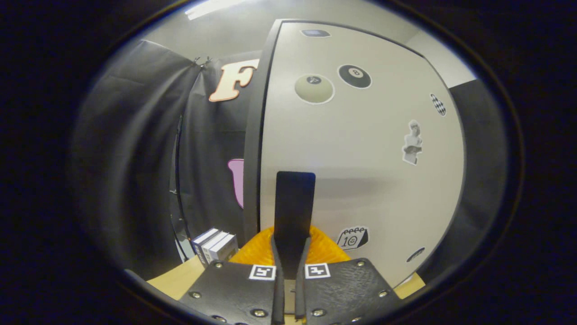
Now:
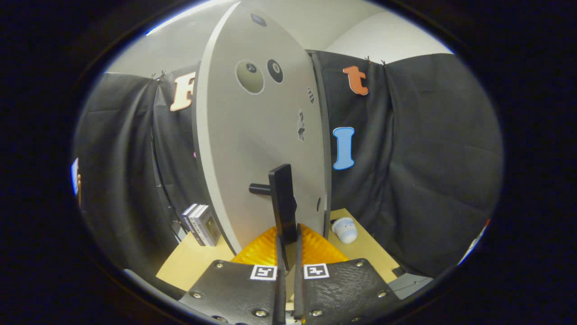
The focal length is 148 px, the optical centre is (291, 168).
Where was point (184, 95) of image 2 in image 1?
[231, 85]
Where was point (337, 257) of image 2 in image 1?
on the gripper
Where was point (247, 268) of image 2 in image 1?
on the gripper
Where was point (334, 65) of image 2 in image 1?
hidden
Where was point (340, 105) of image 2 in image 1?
hidden
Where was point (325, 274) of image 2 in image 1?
on the gripper
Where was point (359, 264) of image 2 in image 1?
on the gripper
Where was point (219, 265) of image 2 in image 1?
on the gripper
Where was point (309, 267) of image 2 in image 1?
on the gripper
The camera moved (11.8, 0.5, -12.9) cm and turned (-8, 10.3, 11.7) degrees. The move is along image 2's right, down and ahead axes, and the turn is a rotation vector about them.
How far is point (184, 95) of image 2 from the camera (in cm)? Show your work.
Same point in image 1: (231, 85)
Lens distortion: too large to triangulate
Depth by eye: about 57.2 cm
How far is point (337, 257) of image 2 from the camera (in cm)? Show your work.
Same point in image 1: it moves with the camera, so can't triangulate
Depth by eye: about 8.1 cm
